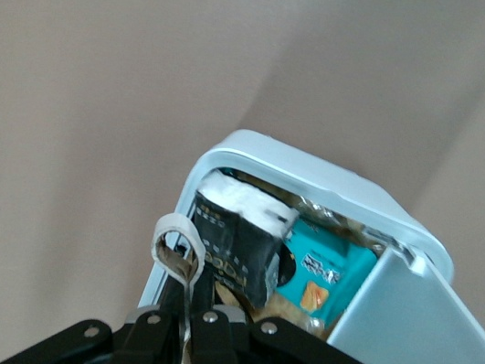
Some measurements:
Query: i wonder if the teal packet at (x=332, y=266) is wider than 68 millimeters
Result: no
